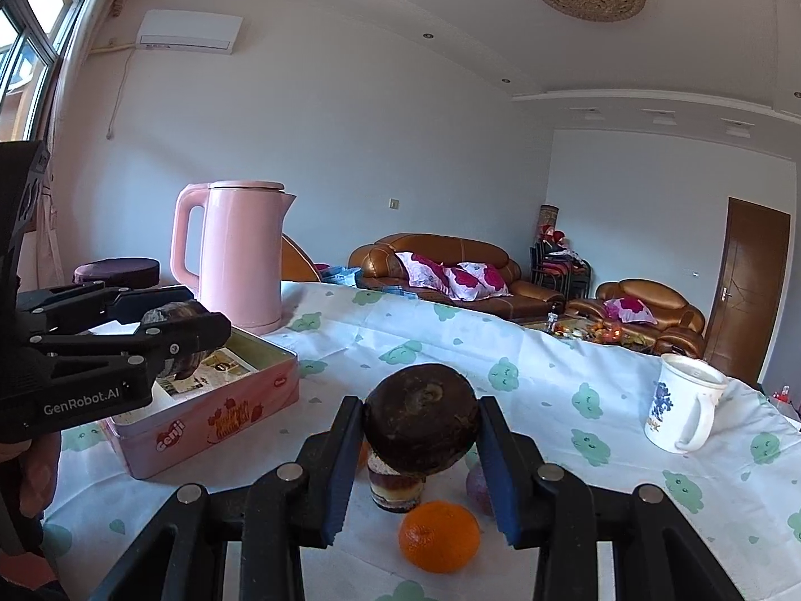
Order the purple beet at column 476, row 489 and the white mug by distance to the camera: which is closest?
=> the purple beet
what is distance of the orange at column 439, row 537 to the camera
Answer in centimeters.
=> 15.7cm
Before I do anything, I need to know how wide the round dark brown fruit at column 420, row 417 is. Answer in centimeters.
=> 3.7cm
How far is the orange at column 439, row 537 to the round dark brown fruit at column 420, row 417 in centimeters?
=> 10.3cm
